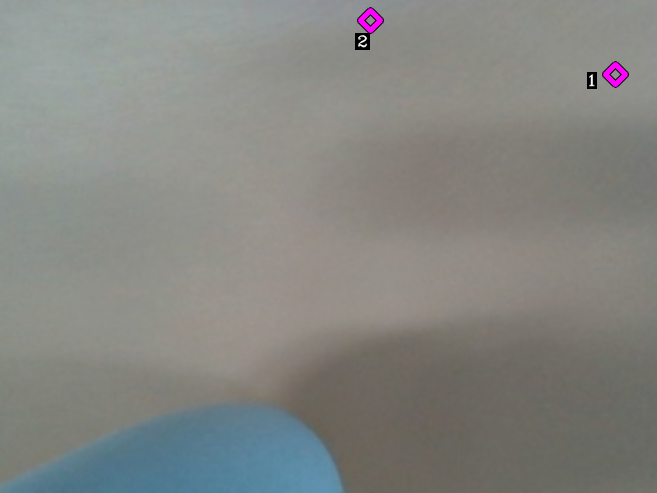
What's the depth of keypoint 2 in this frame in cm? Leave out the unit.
20.5

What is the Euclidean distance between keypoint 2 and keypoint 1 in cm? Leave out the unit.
7.4

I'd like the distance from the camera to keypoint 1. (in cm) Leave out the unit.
20.1

